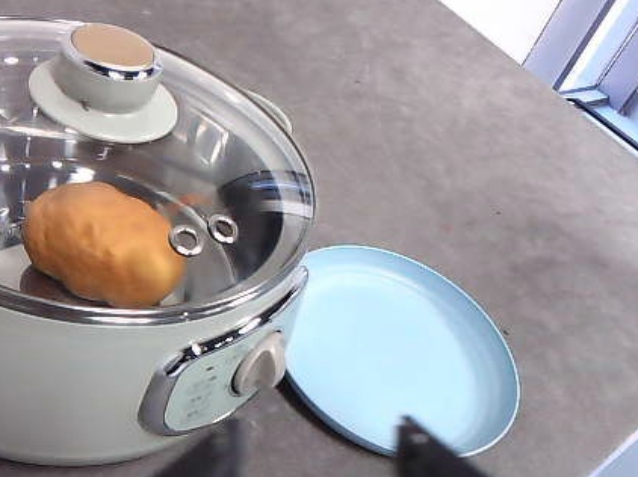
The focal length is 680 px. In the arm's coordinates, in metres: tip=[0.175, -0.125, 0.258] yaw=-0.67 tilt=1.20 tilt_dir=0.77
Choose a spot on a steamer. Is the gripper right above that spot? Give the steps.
Steamer: pixel (53, 344)
Spot straight below the gripper: below the image
Error right in the image ≈ -0.076 m
Error up in the image ≈ 0.121 m
Image right, in the arm's axes = (cos(yaw), sin(yaw)) = (cos(-0.67), sin(-0.67)) = (0.784, -0.621)
Image up, in the arm's axes = (-sin(yaw), cos(yaw)) = (0.621, 0.784)
Move = error right · image right + error up · image up = -0.076 · (0.784, -0.621) + 0.121 · (0.621, 0.784) = (0.016, 0.142) m
Goal = tip + move = (0.175, -0.125) + (0.016, 0.142) = (0.191, 0.017) m
Length of the move = √(0.016² + 0.142²) = 0.143 m
Lined up (within 0.02 m)? 0.143 ≥ 0.02, so no
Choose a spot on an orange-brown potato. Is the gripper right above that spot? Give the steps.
Orange-brown potato: pixel (105, 246)
Spot straight below the gripper: below the image
Error right in the image ≈ -0.071 m
Error up in the image ≈ 0.202 m
Image right, in the arm's axes = (cos(yaw), sin(yaw)) = (cos(-0.67), sin(-0.67)) = (0.784, -0.621)
Image up, in the arm's axes = (-sin(yaw), cos(yaw)) = (0.621, 0.784)
Move = error right · image right + error up · image up = -0.071 · (0.784, -0.621) + 0.202 · (0.621, 0.784) = (0.070, 0.202) m
Goal = tip + move = (0.175, -0.125) + (0.070, 0.202) = (0.245, 0.077) m
Length of the move = √(0.070² + 0.202²) = 0.214 m
Lined up (within 0.02 m)? 0.214 ≥ 0.02, so no
